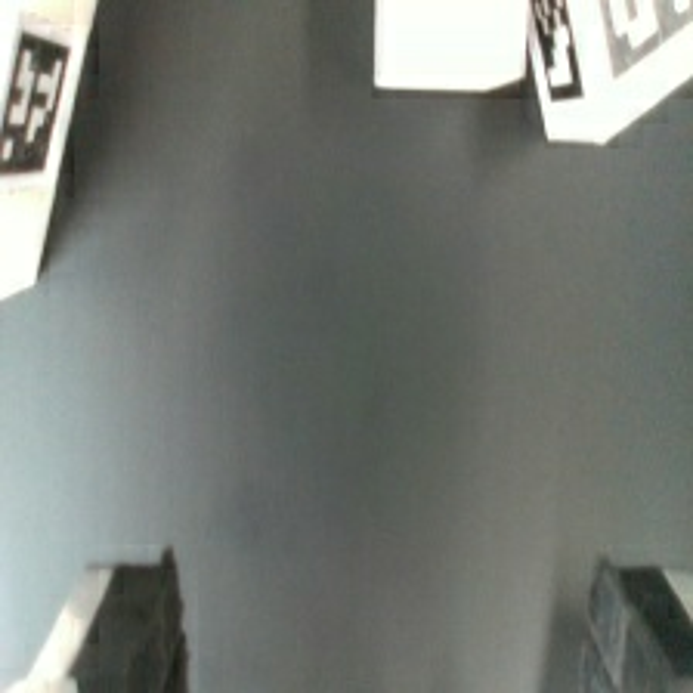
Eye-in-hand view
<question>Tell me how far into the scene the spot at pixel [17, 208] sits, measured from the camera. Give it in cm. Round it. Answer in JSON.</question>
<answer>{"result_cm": 12}</answer>
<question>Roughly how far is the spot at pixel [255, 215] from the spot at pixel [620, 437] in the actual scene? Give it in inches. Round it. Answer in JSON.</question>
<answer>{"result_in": 4}</answer>
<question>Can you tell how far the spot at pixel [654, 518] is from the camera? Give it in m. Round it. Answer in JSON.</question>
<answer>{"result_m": 0.15}</answer>
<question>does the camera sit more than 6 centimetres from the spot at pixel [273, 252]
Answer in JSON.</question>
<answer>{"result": true}</answer>
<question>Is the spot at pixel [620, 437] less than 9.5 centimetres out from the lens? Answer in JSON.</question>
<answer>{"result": false}</answer>
